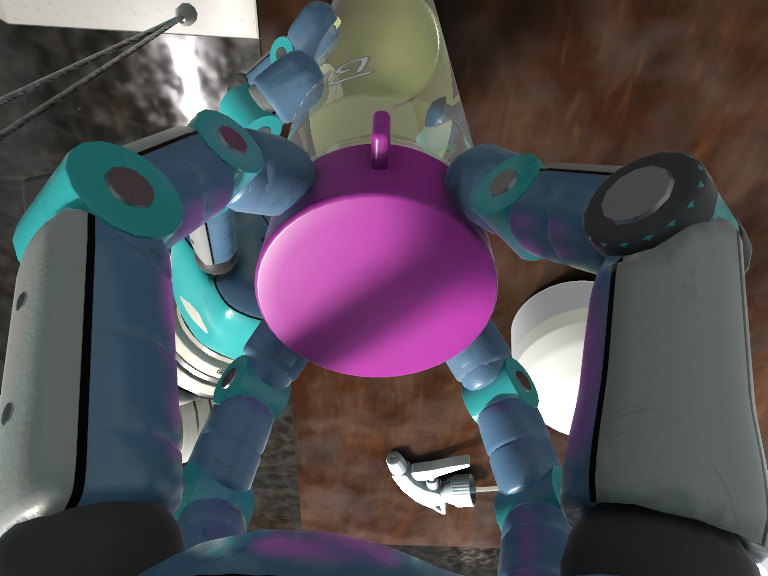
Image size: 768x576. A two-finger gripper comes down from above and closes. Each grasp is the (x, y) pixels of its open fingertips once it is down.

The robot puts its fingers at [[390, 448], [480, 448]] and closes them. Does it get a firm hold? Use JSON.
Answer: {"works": false, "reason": "slips"}

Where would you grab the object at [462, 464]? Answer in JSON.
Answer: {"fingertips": [[390, 475], [476, 471]]}

